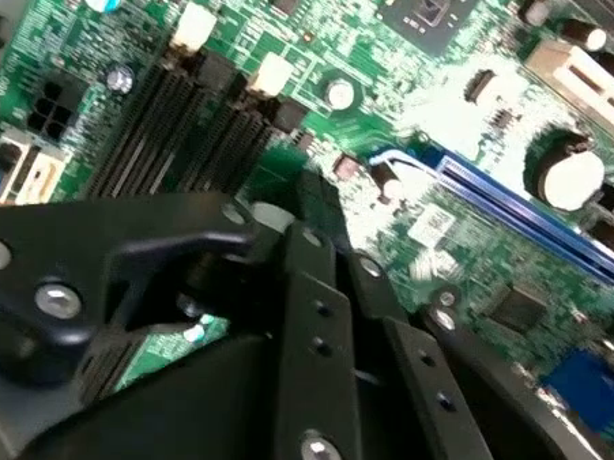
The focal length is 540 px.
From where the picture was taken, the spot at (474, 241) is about 181 millimeters away.
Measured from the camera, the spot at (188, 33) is 112 millimeters away.
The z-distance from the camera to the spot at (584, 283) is 202 millimeters.
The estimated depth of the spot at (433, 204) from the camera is 170 millimeters.
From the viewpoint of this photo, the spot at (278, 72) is 120 millimeters away.
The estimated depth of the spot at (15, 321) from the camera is 65 millimeters.
